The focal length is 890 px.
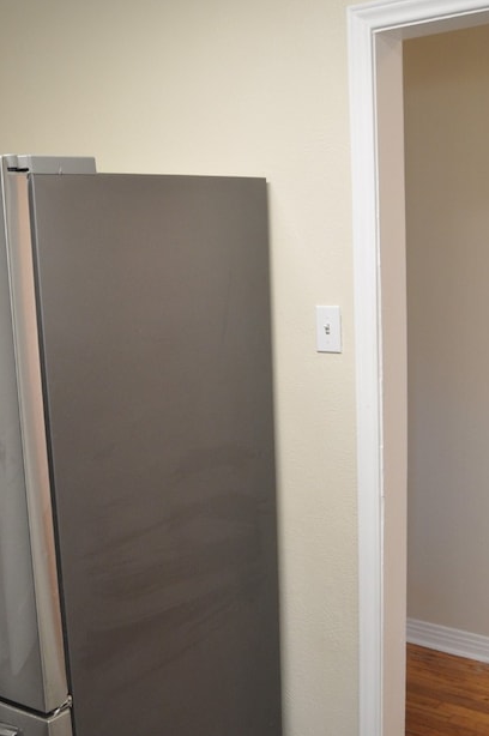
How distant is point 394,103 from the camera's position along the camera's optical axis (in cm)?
216

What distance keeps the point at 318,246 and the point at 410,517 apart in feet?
5.01

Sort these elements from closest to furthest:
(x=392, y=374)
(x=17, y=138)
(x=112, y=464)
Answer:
(x=112, y=464), (x=392, y=374), (x=17, y=138)

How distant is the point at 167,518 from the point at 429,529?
159cm

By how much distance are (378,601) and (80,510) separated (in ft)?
2.79

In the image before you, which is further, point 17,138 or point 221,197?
point 17,138

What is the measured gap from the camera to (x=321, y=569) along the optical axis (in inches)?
93.1

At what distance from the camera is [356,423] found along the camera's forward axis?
2.23 meters

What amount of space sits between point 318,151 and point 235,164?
25 cm

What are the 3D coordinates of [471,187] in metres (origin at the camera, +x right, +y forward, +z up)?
(0.77, 3.12, 0.62)

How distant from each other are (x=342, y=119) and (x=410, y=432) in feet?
4.97

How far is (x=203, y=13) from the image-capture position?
2.34 meters

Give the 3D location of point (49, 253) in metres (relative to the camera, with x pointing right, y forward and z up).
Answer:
(-0.38, 1.74, 0.22)

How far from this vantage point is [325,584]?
2365 millimetres

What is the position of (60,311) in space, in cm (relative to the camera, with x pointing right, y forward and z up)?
(-37, 176, 11)

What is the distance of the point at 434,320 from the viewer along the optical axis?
3263mm

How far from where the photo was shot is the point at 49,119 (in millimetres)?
2778

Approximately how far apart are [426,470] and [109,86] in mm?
1761

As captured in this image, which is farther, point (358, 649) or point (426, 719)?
point (426, 719)

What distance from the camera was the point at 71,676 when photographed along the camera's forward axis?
1.85m

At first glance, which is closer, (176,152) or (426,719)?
(176,152)

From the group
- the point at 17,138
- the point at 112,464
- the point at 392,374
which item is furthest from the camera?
the point at 17,138

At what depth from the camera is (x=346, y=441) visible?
7.42 ft
